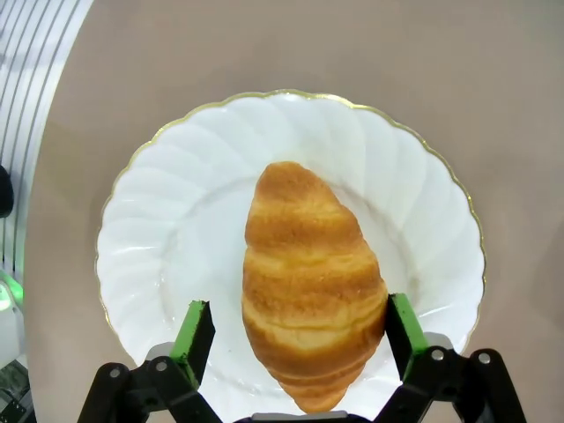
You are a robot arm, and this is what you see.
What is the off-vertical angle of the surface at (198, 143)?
77°
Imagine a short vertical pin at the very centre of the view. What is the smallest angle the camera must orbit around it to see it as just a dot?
16°
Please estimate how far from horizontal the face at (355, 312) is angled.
32°
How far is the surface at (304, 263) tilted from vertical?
70°
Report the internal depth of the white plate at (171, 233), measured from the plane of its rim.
0.009 metres
